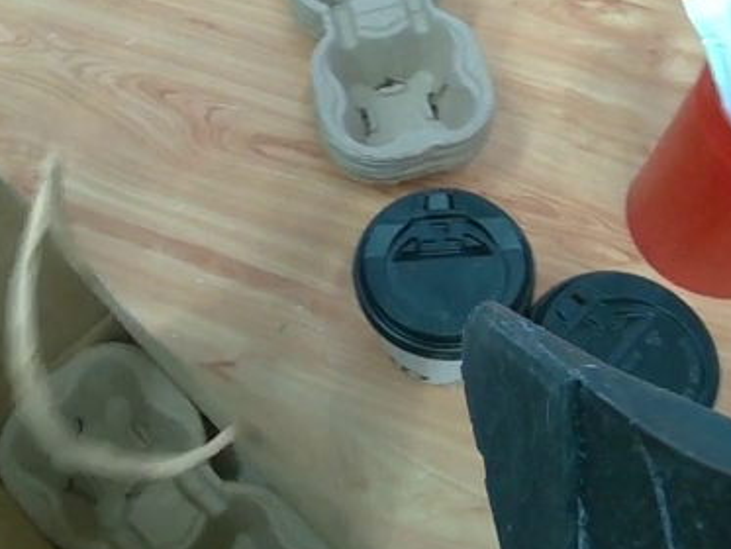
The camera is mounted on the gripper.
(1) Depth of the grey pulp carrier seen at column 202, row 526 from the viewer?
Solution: 44.6 centimetres
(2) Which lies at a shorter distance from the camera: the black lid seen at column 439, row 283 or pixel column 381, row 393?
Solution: the black lid seen at column 439, row 283
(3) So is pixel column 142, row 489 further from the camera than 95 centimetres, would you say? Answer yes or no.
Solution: no
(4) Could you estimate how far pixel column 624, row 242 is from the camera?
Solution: 56.1 centimetres
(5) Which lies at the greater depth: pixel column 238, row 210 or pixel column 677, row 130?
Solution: pixel column 238, row 210
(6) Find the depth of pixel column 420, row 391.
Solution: 52.5 centimetres
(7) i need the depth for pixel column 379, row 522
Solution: 49.7 centimetres
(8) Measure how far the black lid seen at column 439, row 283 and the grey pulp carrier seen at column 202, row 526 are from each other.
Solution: 17.8 centimetres
